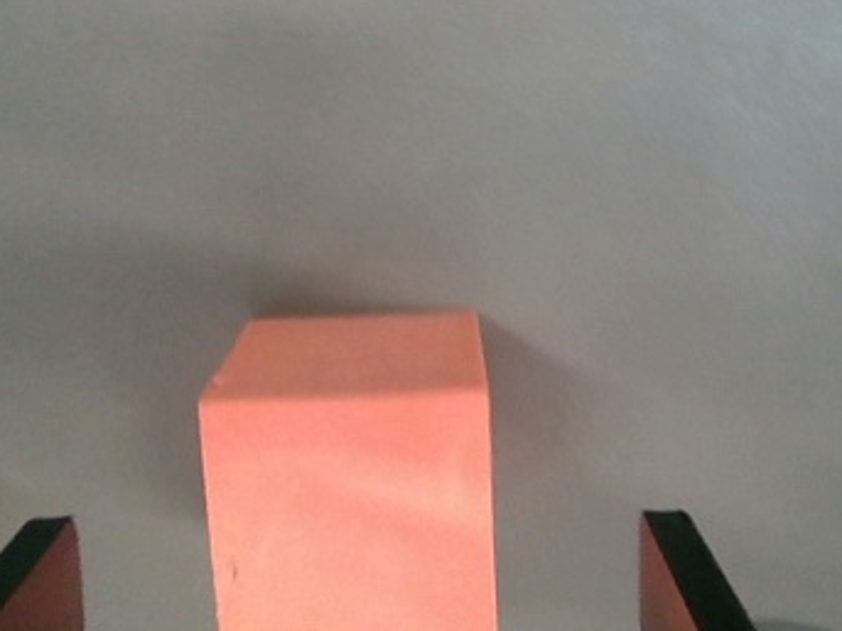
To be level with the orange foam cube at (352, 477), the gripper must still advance 4 cm.
